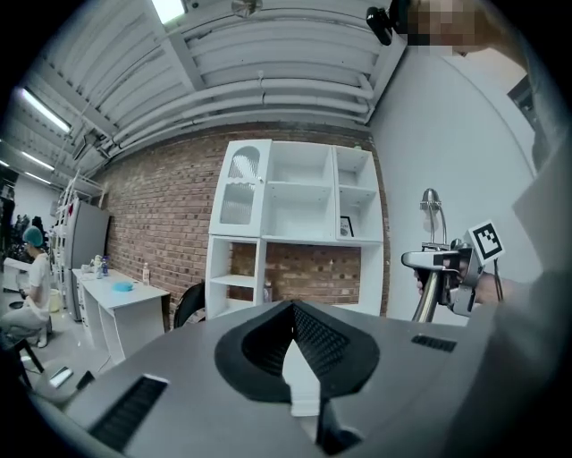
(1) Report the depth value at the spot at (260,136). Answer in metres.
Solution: 1.177 m
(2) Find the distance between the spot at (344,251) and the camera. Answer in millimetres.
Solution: 980 mm
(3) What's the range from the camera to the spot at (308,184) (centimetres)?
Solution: 75.0 cm
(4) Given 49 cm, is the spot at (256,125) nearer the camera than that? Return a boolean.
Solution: false
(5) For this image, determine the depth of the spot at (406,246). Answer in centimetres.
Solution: 80.5 cm
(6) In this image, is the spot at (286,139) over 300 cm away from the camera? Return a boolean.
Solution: false
